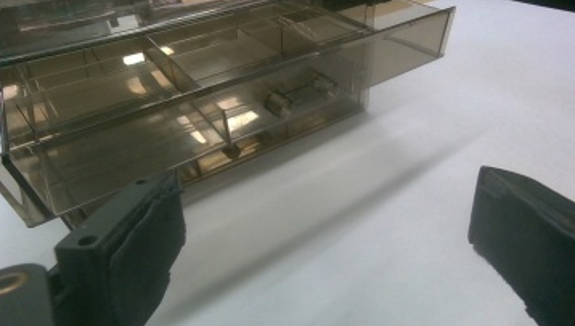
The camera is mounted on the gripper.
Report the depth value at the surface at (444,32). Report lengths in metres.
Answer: 0.206
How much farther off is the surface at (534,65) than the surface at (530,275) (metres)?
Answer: 0.281
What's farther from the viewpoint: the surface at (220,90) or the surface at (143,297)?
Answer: surface at (220,90)
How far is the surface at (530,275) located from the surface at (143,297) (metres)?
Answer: 0.083
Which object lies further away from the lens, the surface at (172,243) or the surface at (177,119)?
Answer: surface at (177,119)
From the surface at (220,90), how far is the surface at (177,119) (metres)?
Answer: 0.023
